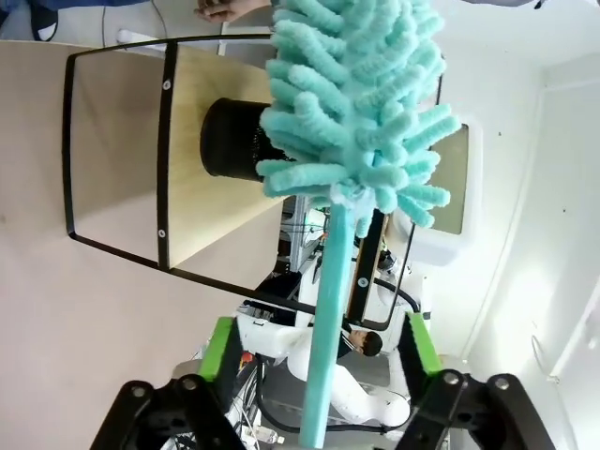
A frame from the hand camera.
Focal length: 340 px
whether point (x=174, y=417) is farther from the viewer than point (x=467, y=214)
No
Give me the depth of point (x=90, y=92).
0.319 meters
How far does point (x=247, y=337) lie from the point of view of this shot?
1.037 meters
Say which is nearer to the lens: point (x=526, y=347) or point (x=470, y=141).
Point (x=470, y=141)
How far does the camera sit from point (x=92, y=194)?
0.364 meters
